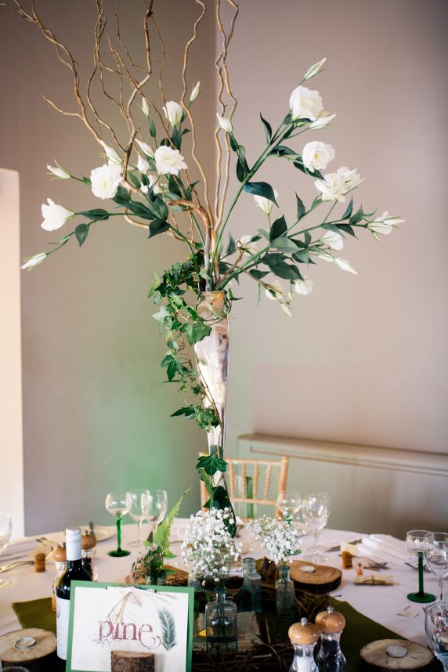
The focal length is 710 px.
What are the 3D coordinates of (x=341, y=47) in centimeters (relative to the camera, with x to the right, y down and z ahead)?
(59, -147, 358)

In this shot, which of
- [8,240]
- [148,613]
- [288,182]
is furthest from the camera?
[288,182]

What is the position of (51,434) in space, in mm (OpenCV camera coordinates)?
(-817, 465, 3350)

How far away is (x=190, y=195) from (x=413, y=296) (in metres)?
2.00

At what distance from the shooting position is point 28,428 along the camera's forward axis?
3.26 m

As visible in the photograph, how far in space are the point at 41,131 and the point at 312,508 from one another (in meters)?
2.21

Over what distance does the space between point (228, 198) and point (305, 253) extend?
8.18 ft

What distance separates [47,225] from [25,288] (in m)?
1.68

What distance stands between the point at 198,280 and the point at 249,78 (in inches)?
102

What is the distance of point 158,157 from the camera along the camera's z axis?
4.94 ft

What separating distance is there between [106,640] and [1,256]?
2.30m

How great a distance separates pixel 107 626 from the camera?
4.28 feet

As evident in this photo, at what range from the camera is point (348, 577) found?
192 centimetres

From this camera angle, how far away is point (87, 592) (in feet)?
4.33

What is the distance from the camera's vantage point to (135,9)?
143 inches

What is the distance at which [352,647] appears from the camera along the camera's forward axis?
58.9 inches

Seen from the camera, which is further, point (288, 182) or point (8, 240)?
point (288, 182)

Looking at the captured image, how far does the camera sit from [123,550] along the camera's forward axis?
2153mm

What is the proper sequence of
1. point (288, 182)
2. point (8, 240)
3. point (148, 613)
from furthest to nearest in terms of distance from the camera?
point (288, 182)
point (8, 240)
point (148, 613)

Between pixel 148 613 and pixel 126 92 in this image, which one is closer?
pixel 148 613

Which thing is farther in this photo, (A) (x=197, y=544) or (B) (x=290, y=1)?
(B) (x=290, y=1)

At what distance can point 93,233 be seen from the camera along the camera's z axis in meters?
3.54

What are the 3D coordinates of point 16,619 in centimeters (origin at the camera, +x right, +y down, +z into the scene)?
(-49, 67, 167)
